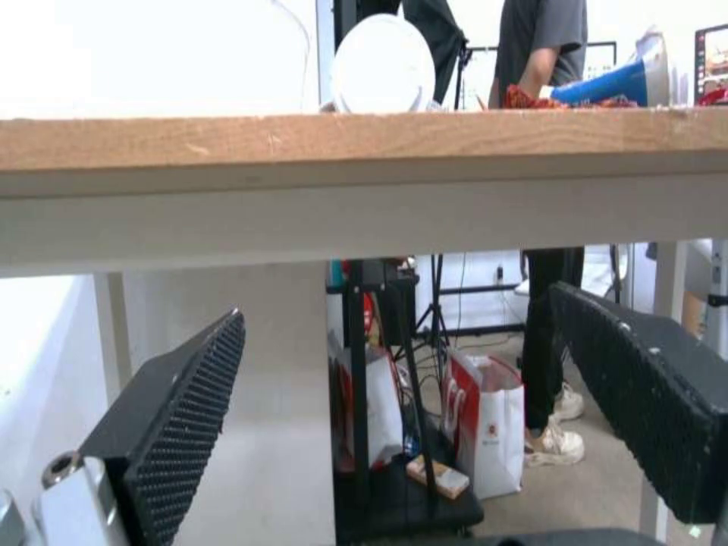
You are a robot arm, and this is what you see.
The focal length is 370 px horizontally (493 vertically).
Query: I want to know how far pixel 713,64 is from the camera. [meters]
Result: 1.251 m
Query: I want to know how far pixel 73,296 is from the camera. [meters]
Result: 0.807 m
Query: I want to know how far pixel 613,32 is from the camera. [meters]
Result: 2.703 m
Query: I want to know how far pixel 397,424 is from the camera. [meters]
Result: 1.166 m
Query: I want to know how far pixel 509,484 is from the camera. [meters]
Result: 1.197 m
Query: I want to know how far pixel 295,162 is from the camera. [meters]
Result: 0.211 m
